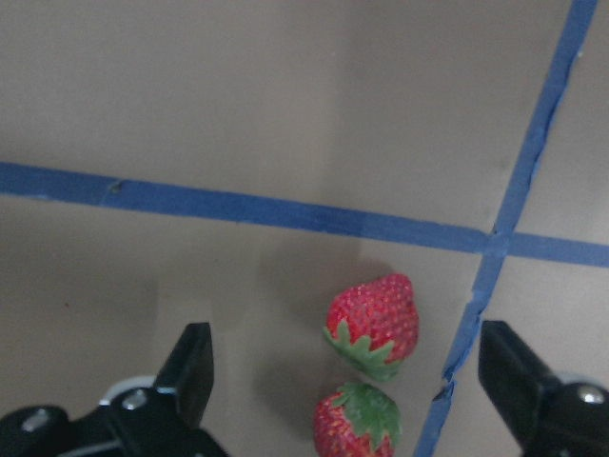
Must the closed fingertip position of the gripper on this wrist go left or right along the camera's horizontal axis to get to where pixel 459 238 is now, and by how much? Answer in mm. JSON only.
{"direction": "right", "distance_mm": 44}

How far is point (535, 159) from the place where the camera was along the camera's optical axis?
0.16m

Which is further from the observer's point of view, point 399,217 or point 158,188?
point 399,217

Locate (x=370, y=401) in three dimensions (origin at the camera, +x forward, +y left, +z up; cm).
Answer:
(16.0, -2.1, -6.3)

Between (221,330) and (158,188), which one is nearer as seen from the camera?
(158,188)

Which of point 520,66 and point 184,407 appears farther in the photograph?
point 520,66

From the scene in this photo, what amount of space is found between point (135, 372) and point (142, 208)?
61 millimetres

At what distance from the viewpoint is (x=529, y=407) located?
11.0cm

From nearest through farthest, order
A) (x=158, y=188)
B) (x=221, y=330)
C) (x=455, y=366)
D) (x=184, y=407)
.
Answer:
(x=184, y=407) < (x=158, y=188) < (x=221, y=330) < (x=455, y=366)

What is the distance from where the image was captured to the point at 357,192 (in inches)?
6.00

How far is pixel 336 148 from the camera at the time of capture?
0.15 m

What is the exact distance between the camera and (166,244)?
0.473 feet

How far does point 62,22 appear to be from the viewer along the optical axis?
119 mm

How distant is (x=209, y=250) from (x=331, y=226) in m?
0.04

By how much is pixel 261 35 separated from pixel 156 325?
0.10 m

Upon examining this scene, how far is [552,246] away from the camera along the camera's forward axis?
17.7 centimetres

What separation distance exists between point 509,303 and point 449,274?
0.107ft

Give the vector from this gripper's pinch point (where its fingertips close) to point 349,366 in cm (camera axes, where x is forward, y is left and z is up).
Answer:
(1.5, -0.3, -1.6)

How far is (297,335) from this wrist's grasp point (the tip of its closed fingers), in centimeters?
1.8

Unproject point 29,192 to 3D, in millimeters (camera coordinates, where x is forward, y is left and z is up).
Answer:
(131, 83, 10)

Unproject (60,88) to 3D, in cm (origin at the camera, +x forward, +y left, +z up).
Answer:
(12.4, 7.0, 3.9)

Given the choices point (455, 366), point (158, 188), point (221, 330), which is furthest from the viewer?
point (455, 366)

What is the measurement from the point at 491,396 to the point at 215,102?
0.12 m

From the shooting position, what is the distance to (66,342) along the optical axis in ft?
0.48

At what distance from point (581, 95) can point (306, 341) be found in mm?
134

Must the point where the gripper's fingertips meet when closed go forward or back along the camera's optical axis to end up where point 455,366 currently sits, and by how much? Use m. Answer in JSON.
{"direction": "forward", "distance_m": 0.028}

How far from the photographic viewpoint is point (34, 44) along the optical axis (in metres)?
0.12
